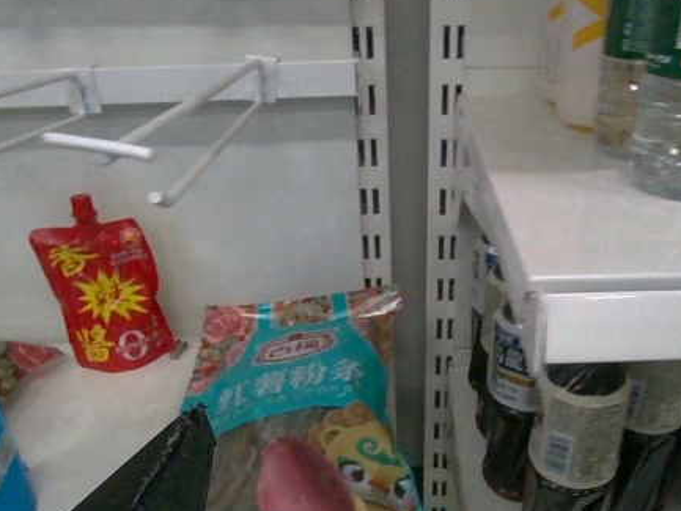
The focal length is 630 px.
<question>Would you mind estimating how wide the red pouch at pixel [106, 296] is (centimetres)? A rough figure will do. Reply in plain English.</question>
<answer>About 9 cm.</answer>
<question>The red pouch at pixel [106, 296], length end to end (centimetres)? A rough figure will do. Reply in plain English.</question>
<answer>That's around 17 cm.</answer>
